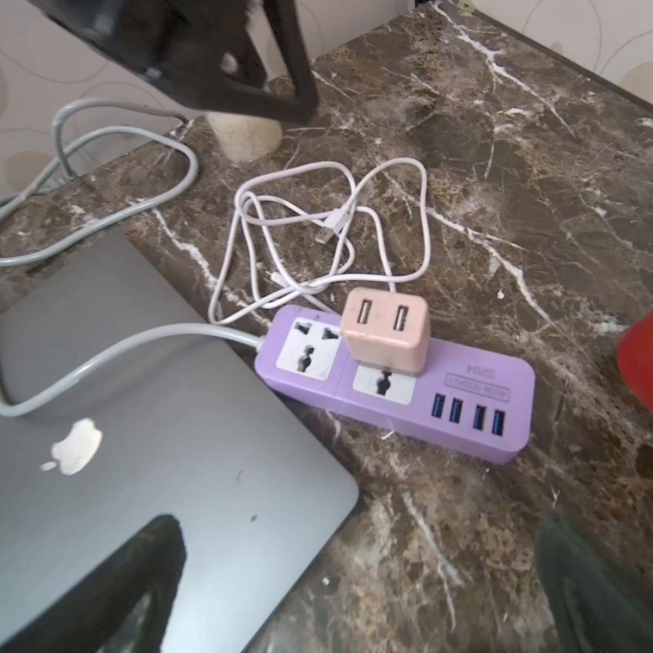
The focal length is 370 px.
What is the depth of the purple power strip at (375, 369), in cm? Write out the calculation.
Physical span ≈ 15.8 cm
Edge pixels: (266, 336), (531, 418)
Span in pixels = √((531 - 266)² + (418 - 336)²) = 277 px
Distance from the camera = focal length · physical span / span in pixels = 370 · 15.8 / 277 = 21.1 cm
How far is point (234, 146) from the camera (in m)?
0.34
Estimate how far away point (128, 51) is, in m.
0.11
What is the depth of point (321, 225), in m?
0.30
